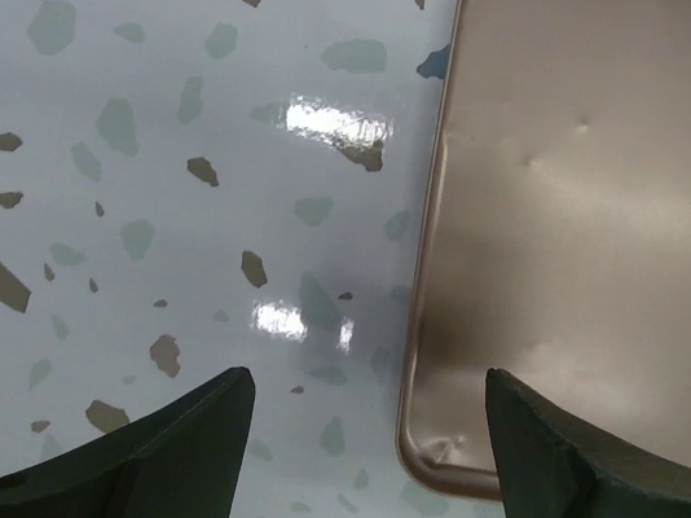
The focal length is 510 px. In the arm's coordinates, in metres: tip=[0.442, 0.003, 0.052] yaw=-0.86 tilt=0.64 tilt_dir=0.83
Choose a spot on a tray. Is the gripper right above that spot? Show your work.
Tray: pixel (610, 255)
Spot straight below the gripper: (380, 341)
Gap right in the image ~ 0.079 m
Gap up in the image ~ 0.034 m
Image right, in the arm's axes = (cos(yaw), sin(yaw)) = (cos(-0.86), sin(-0.86)) = (0.652, -0.758)
Image up, in the arm's axes = (-sin(yaw), cos(yaw)) = (0.758, 0.652)
Move = gap right * image right + gap up * image up = 0.079 * (0.652, -0.758) + 0.034 * (0.758, 0.652) = (0.077, -0.038) m
New position = tip + move = (0.442, 0.003) + (0.077, -0.038) = (0.519, -0.035) m
Length of the move = sqrt(0.077**2 + (-0.038)**2) = 0.086 m
Lined up (within 0.02 m)? 0.086 >= 0.02, so no
